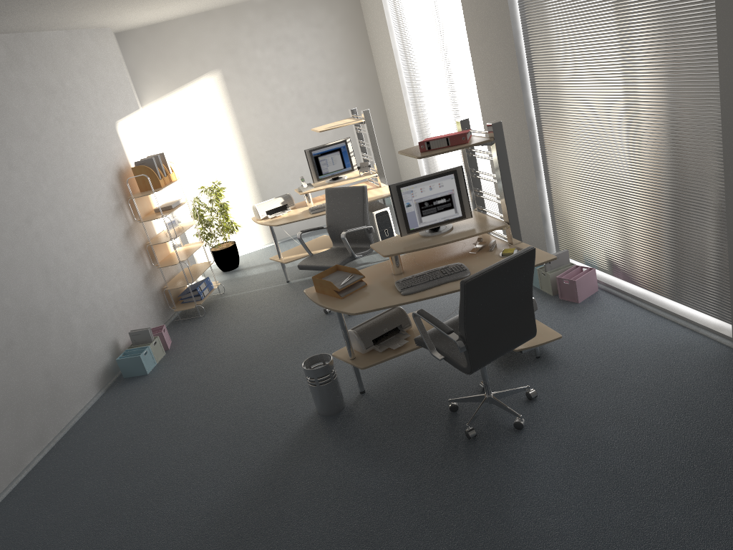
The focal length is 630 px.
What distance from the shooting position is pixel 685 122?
3751 millimetres

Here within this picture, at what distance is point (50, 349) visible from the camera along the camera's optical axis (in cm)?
504

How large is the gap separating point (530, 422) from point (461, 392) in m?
0.58

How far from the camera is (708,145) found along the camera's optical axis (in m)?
3.64

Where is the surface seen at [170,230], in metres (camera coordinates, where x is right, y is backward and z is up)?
(-2.04, -6.63, 0.46)

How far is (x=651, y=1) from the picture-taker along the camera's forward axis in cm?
369

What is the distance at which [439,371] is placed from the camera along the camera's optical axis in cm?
446

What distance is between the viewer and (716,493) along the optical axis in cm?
288

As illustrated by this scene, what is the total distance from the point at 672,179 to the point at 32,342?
4.71 meters

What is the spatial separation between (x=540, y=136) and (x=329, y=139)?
378 cm

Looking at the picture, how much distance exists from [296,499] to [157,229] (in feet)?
13.7

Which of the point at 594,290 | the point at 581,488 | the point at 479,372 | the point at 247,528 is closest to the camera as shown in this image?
the point at 581,488

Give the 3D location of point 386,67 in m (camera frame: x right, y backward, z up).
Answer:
(0.25, -8.02, 2.62)

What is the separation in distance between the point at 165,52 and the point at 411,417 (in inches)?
225

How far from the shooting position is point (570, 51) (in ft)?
14.9

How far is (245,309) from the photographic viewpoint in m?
6.57

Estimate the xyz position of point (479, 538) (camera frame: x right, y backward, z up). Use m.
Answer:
(0.53, -2.98, -1.24)

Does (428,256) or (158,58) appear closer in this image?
(428,256)

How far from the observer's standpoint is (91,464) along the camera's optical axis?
14.7 feet

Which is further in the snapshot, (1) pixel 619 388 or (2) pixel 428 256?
(2) pixel 428 256

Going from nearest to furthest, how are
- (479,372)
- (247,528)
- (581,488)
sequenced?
(581,488) < (247,528) < (479,372)

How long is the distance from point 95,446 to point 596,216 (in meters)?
4.16

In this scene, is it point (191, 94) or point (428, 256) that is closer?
point (428, 256)
